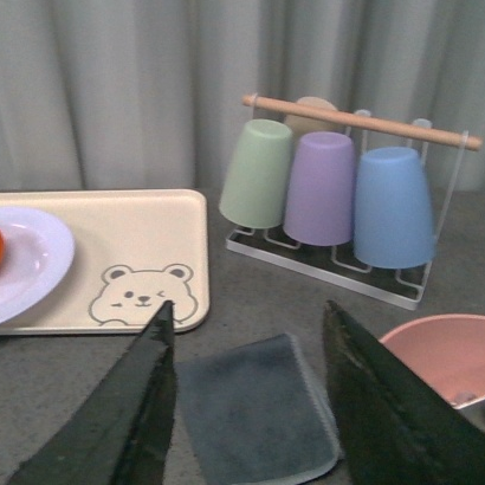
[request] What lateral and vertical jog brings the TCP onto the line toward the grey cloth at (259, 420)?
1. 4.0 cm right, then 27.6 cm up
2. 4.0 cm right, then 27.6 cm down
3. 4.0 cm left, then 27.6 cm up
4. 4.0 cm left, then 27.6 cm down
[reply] 2.
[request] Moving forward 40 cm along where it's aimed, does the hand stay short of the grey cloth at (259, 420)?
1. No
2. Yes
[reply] 1.
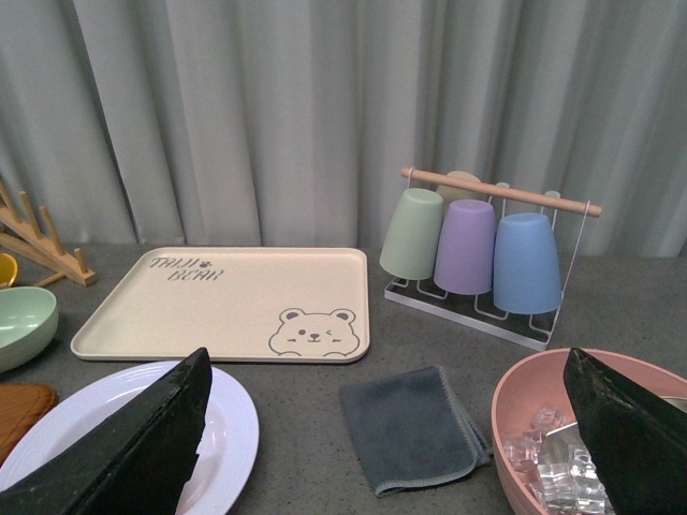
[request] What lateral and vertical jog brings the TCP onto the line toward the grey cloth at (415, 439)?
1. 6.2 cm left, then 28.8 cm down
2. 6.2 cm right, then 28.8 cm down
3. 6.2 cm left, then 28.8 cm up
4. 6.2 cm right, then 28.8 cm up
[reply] 2.
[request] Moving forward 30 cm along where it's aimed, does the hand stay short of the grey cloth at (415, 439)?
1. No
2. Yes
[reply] 1.
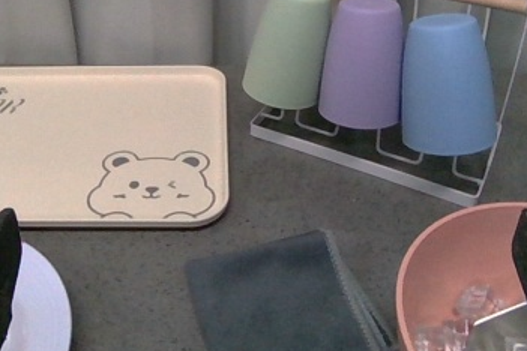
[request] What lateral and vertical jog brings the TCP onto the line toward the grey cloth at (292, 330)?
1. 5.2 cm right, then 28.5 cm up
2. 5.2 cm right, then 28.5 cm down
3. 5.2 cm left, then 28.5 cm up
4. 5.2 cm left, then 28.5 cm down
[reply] 2.
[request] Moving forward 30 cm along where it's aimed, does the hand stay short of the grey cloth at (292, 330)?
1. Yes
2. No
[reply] 2.
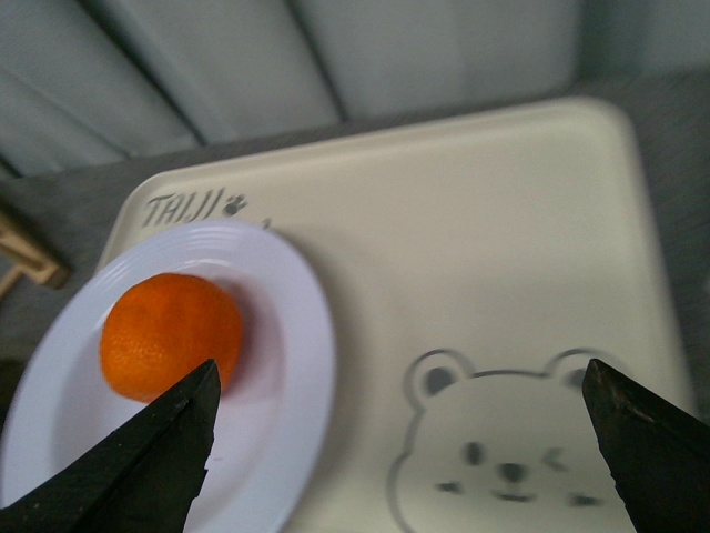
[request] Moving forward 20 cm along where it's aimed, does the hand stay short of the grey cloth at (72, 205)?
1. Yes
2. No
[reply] 1.
